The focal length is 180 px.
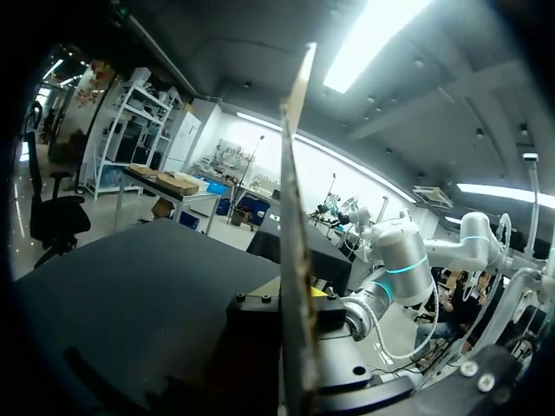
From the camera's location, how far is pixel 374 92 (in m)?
2.336

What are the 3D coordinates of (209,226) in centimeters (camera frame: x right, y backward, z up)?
(-99.7, -224.5, -16.0)

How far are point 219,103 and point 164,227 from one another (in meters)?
4.372

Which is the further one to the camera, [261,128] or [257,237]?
[261,128]

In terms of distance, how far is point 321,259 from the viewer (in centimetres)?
121.9

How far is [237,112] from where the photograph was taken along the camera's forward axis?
3980 millimetres

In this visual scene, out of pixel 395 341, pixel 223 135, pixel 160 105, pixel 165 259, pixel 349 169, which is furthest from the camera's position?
pixel 349 169

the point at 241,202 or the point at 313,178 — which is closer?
the point at 241,202

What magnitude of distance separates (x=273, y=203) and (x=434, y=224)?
5.003 meters

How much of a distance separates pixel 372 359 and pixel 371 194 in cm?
464.8

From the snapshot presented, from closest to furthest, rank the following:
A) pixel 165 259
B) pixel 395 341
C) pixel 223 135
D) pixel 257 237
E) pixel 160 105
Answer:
pixel 165 259
pixel 257 237
pixel 395 341
pixel 160 105
pixel 223 135

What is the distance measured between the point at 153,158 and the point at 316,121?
3783mm

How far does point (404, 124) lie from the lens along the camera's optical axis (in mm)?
2668

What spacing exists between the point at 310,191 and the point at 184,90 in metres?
4.197

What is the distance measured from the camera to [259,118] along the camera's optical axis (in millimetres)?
3954

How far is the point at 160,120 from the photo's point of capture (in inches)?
93.57

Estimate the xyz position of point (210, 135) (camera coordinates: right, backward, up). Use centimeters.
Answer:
(-198.4, -420.5, 208.1)

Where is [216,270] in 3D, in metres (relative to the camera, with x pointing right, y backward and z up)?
(-0.207, -0.500, -0.169)

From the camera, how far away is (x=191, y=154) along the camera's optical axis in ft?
12.301

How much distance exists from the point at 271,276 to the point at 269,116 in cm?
424.0

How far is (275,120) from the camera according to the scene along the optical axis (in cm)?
398.8

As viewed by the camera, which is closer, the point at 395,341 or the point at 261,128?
the point at 395,341

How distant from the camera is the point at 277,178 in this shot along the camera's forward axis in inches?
185.52
